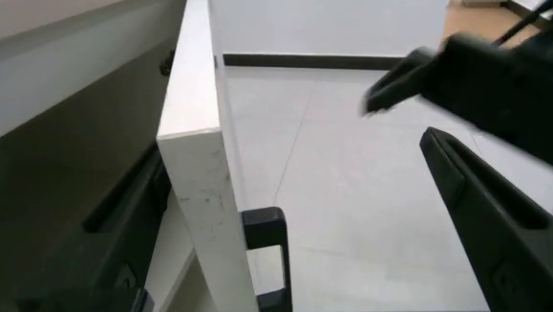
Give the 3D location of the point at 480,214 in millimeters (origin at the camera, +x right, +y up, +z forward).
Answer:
(59, -17, 88)

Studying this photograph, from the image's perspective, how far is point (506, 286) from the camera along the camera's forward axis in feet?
0.25

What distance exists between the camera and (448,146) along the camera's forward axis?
0.11 metres

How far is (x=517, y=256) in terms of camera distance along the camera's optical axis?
73 mm

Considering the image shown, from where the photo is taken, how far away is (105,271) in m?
0.07

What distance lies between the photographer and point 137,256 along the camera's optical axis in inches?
3.46

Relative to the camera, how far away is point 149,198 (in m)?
0.10

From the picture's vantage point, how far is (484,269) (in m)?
0.09

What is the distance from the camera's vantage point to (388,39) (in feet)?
4.62

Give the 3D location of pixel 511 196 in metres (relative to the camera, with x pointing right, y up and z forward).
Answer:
(0.067, -0.012, 0.086)

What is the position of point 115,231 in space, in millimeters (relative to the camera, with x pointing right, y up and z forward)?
(-41, -19, 80)

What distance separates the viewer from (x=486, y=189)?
0.09 meters
